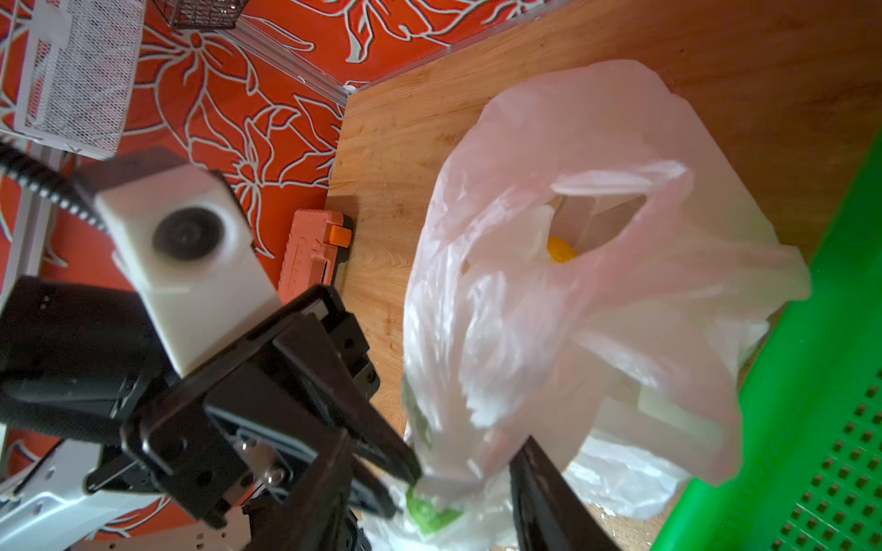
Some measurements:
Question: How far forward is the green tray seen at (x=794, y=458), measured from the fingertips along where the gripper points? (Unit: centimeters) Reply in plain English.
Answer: In the pointing direction, the distance still to close between the jaws and the green tray seen at (x=794, y=458) is 6 cm.

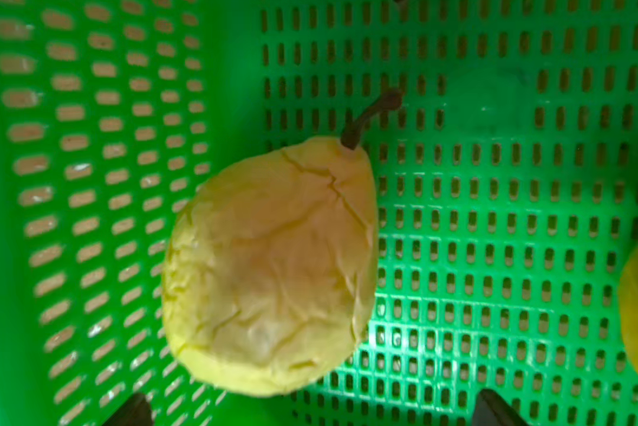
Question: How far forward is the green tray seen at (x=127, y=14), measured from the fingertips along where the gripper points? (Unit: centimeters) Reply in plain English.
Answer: In the pointing direction, the distance still to close between the jaws and the green tray seen at (x=127, y=14) is 7 cm.

